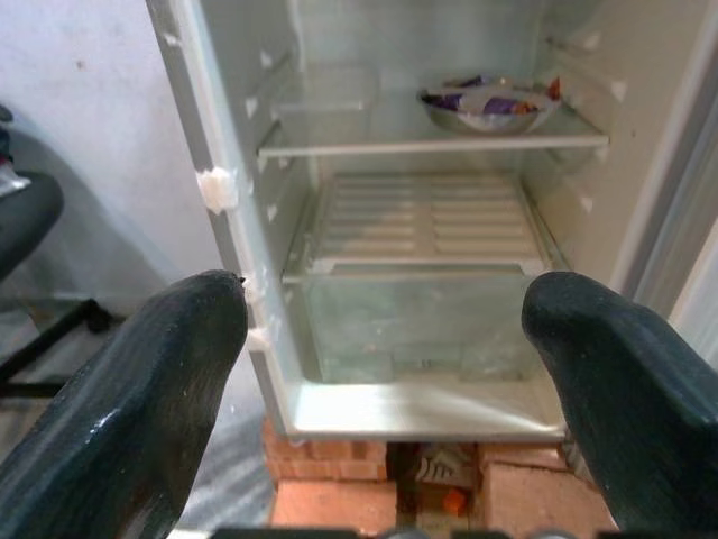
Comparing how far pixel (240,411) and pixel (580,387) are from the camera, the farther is pixel (240,411).
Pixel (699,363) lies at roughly 6.5 centimeters from the camera.
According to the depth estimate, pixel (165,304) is 7.5 centimeters from the camera.
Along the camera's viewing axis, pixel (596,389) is 7.8 centimeters out.
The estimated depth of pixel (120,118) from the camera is 88.4 centimeters.
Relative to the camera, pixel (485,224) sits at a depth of 65.2 centimeters.
